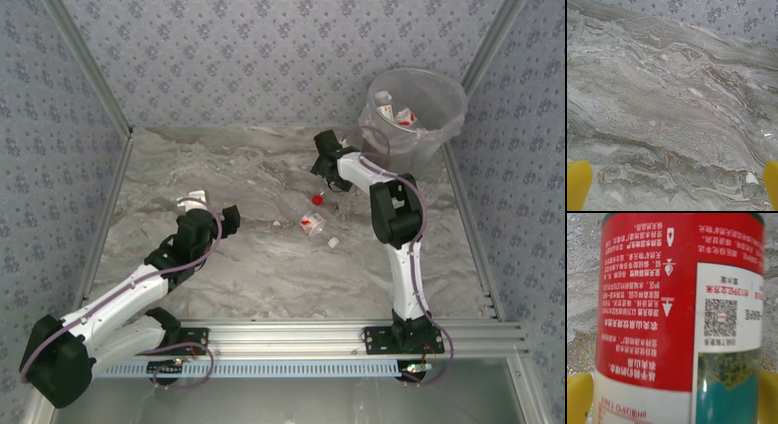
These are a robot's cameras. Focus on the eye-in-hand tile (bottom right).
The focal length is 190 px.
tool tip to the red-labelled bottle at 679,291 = 5.9 centimeters
